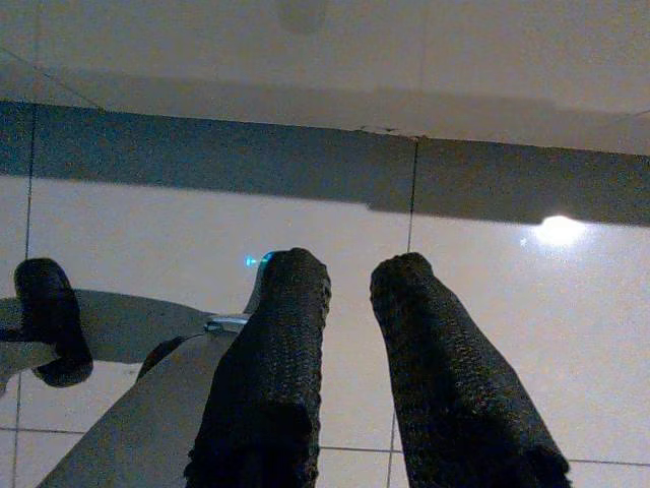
Depth estimate for the surface at column 324, row 150, please. Reply in plain English. About 0.577m.
depth from camera for the surface at column 273, row 159
Reply in plain English. About 0.576m from the camera.
What's the as-the-crow-flies distance from the surface at column 101, row 317 to the surface at column 550, row 299? Reply in plain English. roughly 0.658m
Report the depth value at the surface at column 550, row 299. Reply in plain English. I'd say 0.596m.
Looking at this photo, what's the depth of the surface at column 556, row 287? Reply in plain English. About 0.595m from the camera.
What's the z-distance of the surface at column 554, row 145 from the camera? Reply in plain English. It's roughly 0.557m from the lens.
